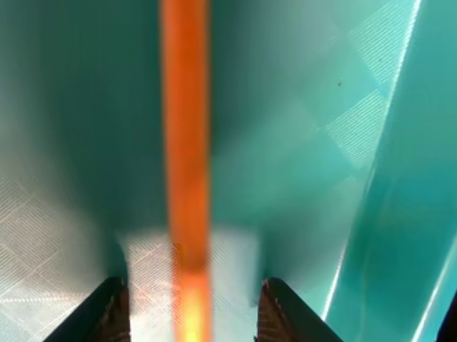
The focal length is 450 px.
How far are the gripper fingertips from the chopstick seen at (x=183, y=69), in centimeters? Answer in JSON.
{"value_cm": 5}
